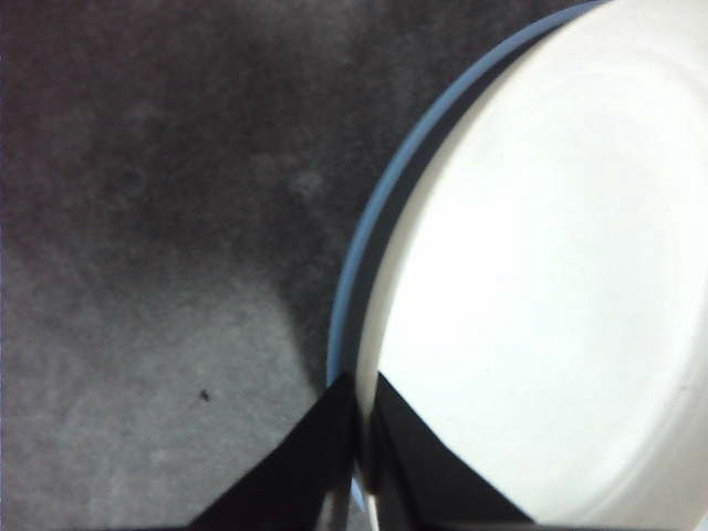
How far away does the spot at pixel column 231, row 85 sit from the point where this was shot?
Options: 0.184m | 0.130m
0.130m
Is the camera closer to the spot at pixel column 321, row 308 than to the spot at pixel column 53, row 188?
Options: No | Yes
No
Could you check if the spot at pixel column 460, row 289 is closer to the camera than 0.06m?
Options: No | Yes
No
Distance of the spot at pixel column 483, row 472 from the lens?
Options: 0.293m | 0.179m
0.179m
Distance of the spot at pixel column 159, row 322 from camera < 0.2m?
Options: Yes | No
Yes
